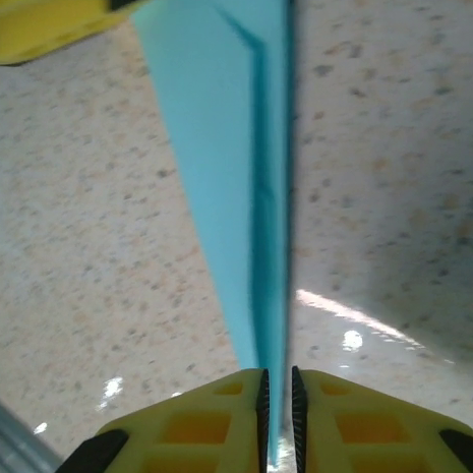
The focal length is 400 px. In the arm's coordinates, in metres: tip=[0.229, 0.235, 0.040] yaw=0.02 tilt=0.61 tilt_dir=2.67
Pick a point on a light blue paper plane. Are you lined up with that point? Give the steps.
Light blue paper plane: at (218, 51)
Spot straight below the gripper: (338, 336)
Error right in the picture: about -0.040 m
Error up in the picture: about 0.087 m
Picture right, in the arm's axes = (cos(yaw), sin(yaw)) = (cos(0.02), sin(0.02)) = (1.000, 0.020)
Picture up, in the arm's axes = (-sin(yaw), cos(yaw)) = (-0.020, 1.000)
Move = error right * picture right + error up * picture up = -0.040 * (1.000, 0.020) + 0.087 * (-0.020, 1.000) = (-0.042, 0.086) m
New position = tip + move = (0.229, 0.235) + (-0.042, 0.086) = (0.187, 0.321) m
Length of the move = sqrt((-0.042)^2 + 0.086^2) = 0.096 m
Lined up (within 0.02 m)? 0.096 >= 0.02, so no
